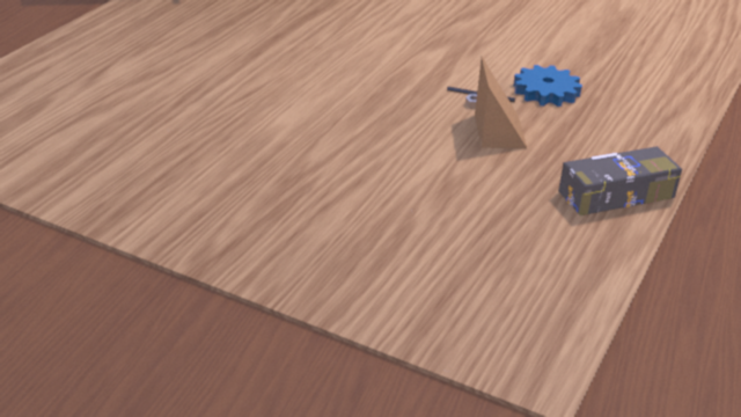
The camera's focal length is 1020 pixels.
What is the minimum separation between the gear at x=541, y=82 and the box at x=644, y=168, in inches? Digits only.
3.5
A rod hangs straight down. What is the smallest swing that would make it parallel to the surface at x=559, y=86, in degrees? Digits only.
90
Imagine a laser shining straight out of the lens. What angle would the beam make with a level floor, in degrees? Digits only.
35
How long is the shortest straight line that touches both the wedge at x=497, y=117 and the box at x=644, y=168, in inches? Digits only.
1.9
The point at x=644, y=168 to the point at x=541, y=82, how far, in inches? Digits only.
5.1
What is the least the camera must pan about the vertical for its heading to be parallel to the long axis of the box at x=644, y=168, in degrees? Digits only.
68
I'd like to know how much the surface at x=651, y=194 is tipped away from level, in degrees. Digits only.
90
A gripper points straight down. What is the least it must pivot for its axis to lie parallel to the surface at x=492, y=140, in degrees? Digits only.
0
